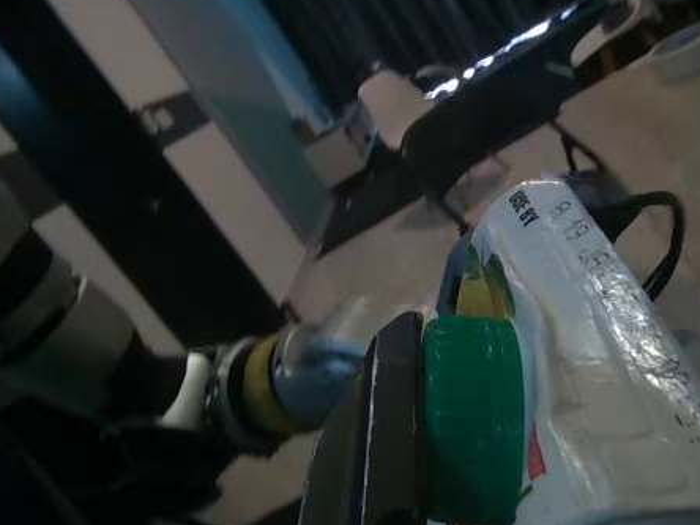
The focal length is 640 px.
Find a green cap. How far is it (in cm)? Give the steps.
Pixel: (475, 404)
Edges: (471, 318), (479, 523)
Apparent size = sqrt((479 - 471)**2 + (523 - 318)**2) = 205 px
Actual size ~ 2.6 cm
Distance from the camera = focal length * actual size / apparent size = 640 * 2.6 / 205 = 8.1 cm
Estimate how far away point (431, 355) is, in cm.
8.5
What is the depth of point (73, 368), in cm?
34.9
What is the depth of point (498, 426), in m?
0.076
